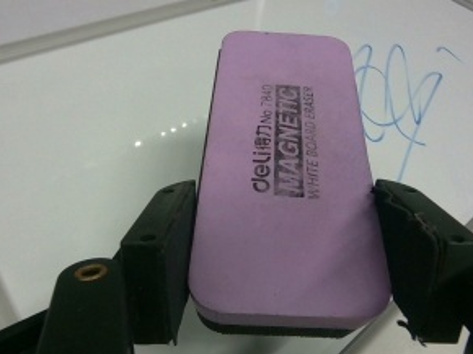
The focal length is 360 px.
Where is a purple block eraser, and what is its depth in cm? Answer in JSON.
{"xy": [287, 271], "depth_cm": 8.5}
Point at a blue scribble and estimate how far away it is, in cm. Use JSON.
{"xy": [387, 85], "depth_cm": 24.5}
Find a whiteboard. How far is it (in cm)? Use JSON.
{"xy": [67, 128], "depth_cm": 18.6}
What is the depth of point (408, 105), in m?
0.235
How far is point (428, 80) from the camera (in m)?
0.256
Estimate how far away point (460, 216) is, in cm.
18.5
